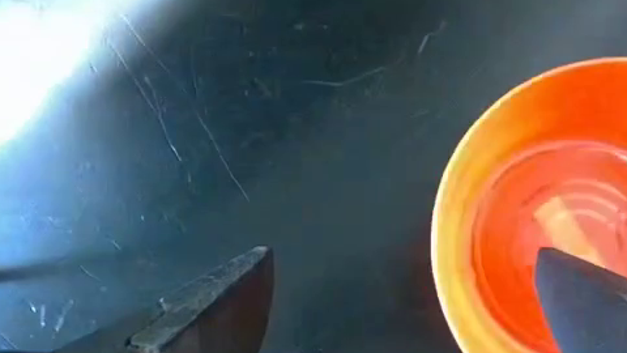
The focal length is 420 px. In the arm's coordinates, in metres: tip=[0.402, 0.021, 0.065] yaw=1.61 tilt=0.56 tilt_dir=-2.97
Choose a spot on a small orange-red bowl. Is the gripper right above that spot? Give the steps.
Small orange-red bowl: at (587, 215)
Going straight down, the gripper lands at: (406, 270)
Error right in the image: about 0.070 m
Error up in the image: about 0.020 m
Image right, in the arm's axes = (cos(yaw), sin(yaw)) = (cos(1.61), sin(1.61)) = (-0.039, 0.999)
Image up, in the arm's axes = (-sin(yaw), cos(yaw)) = (-0.999, -0.039)
Move = error right * image right + error up * image up = 0.070 * (-0.039, 0.999) + 0.020 * (-0.999, -0.039) = (-0.023, 0.069) m
Target = tip + move = (0.402, 0.021) + (-0.023, 0.069) = (0.379, 0.090) m
Length of the move = sqrt((-0.023)^2 + 0.069^2) = 0.073 m
Lined up (within 0.02 m)? 0.073 >= 0.02, so no
